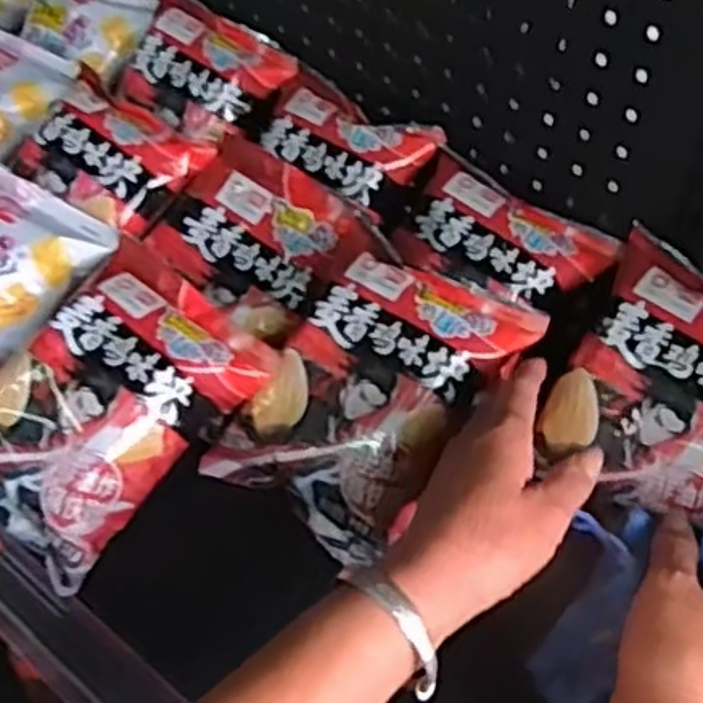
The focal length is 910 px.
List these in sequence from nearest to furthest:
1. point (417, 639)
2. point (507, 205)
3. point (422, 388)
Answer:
point (417, 639)
point (422, 388)
point (507, 205)

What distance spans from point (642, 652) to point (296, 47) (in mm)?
464

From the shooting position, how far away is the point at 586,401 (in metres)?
0.523

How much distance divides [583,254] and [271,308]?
19.9 centimetres

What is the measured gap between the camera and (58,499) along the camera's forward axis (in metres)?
0.493

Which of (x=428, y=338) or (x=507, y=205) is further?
(x=507, y=205)

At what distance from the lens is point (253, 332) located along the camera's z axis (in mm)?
567

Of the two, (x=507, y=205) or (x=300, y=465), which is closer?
(x=300, y=465)

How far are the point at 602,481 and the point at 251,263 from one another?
0.858ft

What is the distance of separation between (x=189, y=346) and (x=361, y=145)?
0.188 meters

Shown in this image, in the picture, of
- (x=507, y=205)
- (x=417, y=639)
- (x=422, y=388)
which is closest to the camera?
(x=417, y=639)

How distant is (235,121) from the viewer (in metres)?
0.666

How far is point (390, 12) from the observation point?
578mm

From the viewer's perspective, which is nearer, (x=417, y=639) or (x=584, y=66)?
(x=417, y=639)

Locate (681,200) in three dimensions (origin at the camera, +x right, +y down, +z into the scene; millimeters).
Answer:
(189, -87, 514)

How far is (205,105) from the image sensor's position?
66.3cm

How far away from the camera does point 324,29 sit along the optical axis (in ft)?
2.065

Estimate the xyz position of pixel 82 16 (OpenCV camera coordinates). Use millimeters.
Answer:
(-212, -265, 725)

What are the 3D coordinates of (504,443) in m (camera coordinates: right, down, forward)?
(0.073, 0.044, 0.435)

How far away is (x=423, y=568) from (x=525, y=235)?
0.251 m

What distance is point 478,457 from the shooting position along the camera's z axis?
43.4 centimetres

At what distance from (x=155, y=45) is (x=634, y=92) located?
370 mm

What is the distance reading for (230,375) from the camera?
1.711 ft
